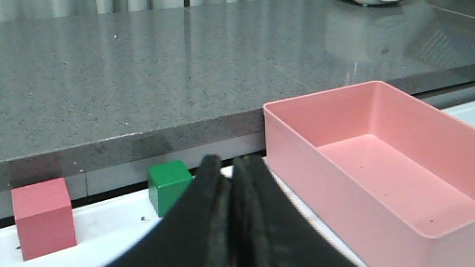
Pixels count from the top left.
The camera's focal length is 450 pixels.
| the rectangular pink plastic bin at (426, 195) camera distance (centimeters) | 65 |
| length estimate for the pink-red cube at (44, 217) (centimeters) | 8 |
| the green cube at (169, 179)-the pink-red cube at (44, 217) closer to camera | pink-red cube |
